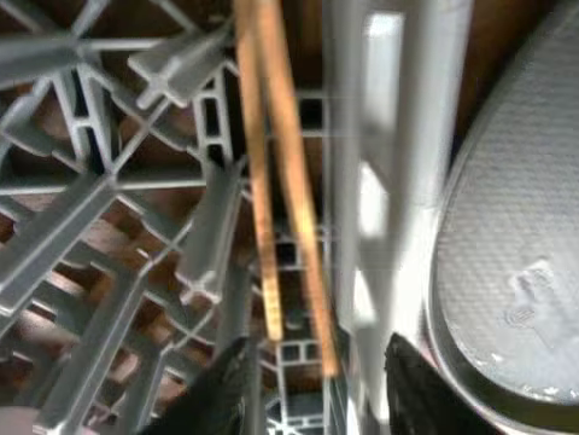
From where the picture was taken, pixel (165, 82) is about 7.6cm away.
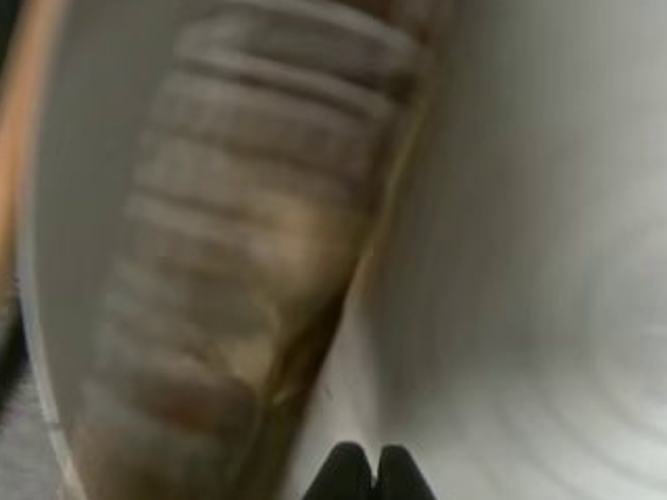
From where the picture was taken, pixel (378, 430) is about 12.3cm away.
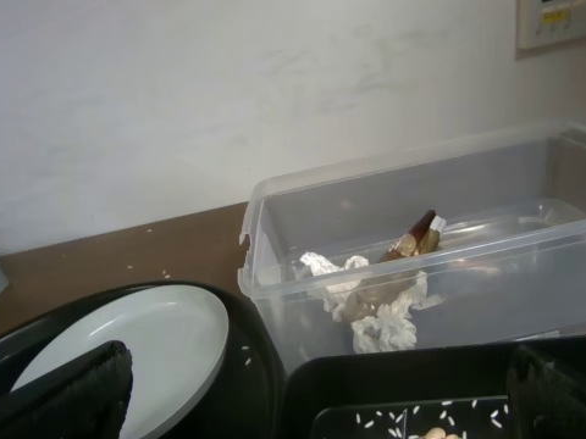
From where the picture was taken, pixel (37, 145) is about 59.1cm away.
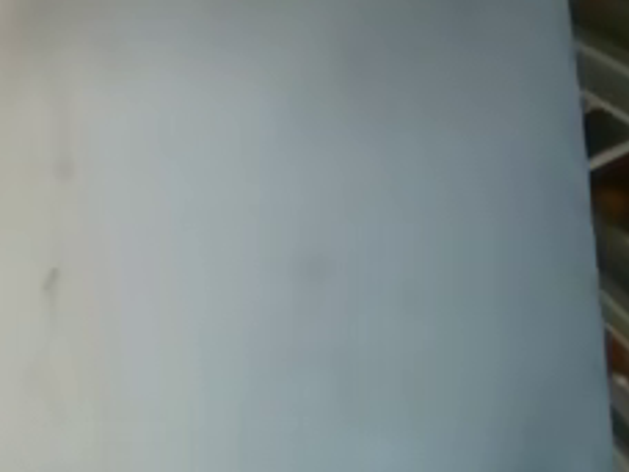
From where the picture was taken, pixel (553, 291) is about 7.6cm away.
